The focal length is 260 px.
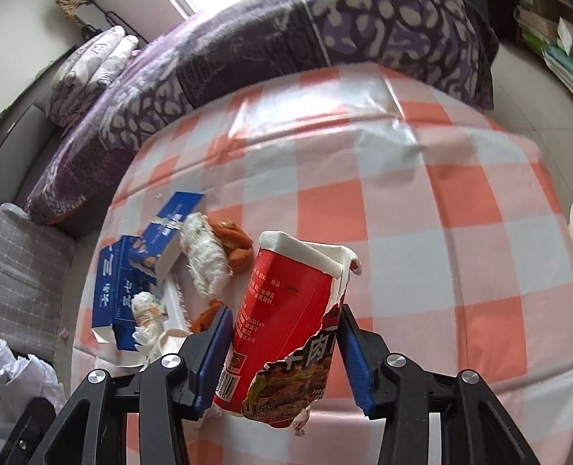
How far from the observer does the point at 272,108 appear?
302mm

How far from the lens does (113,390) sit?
2.33 inches

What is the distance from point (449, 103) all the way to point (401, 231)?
0.19 meters

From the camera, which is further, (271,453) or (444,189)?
(444,189)

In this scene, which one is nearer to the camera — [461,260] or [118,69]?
[461,260]

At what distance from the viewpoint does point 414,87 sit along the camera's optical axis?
0.25m

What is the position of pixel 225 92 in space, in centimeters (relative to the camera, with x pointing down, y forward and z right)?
(-25.0, 40.6, -10.8)

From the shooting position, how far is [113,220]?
0.35 metres

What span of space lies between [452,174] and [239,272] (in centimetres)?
19.5

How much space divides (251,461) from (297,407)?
0.10 metres

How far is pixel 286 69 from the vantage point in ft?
1.20

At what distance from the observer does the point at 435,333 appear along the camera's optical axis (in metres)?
0.14

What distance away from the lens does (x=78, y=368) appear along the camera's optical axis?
255mm

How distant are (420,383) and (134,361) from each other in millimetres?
274

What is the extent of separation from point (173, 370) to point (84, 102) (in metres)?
1.78

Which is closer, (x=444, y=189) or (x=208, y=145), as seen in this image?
(x=444, y=189)

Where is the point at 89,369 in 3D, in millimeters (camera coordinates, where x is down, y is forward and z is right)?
(185, 245, -276)

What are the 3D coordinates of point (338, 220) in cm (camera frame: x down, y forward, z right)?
(-0.9, 20.1, 4.1)

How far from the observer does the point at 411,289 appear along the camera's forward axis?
156 mm

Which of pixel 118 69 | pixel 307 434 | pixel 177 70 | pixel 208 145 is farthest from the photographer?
pixel 118 69

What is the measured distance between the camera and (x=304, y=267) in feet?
0.33

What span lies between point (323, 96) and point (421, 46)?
0.20 metres

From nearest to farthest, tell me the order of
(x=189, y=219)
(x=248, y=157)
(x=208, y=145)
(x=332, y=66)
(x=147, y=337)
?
(x=147, y=337)
(x=189, y=219)
(x=248, y=157)
(x=208, y=145)
(x=332, y=66)
